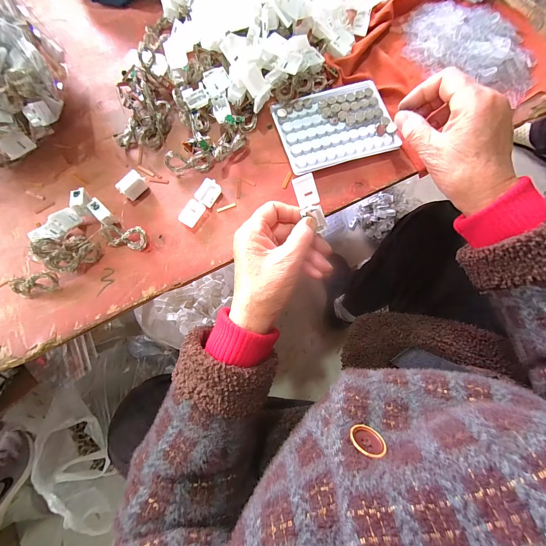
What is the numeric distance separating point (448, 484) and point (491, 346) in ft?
0.890

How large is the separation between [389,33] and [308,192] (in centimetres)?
29.5

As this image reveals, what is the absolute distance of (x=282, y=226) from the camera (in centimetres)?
25.0

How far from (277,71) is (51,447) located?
0.839 metres

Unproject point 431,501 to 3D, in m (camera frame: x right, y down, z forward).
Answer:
(0.082, 0.118, 0.132)

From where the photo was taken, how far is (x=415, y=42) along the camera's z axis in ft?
1.091

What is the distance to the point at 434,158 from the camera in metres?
0.240

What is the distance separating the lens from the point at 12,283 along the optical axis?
25.2 cm

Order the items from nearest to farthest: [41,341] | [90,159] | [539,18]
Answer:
[41,341]
[90,159]
[539,18]

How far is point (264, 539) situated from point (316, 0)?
1.767 feet

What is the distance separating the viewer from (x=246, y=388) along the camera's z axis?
0.210 meters

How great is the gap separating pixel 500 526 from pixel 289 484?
0.110m

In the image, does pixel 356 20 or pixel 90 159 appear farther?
pixel 356 20

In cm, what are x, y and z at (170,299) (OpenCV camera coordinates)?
(-29.1, 7.5, 72.1)

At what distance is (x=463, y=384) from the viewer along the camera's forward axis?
0.209 m

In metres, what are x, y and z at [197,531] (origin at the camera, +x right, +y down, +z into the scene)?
(-0.062, 0.212, 0.208)

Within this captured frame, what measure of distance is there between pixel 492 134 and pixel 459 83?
0.174 feet

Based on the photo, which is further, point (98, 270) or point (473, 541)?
point (98, 270)

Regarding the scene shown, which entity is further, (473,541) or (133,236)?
(133,236)

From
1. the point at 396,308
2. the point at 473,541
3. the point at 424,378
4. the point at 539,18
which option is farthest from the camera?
the point at 539,18

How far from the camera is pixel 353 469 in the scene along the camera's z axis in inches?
5.92

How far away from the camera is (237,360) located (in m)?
0.210

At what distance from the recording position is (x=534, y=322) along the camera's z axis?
9.26 inches
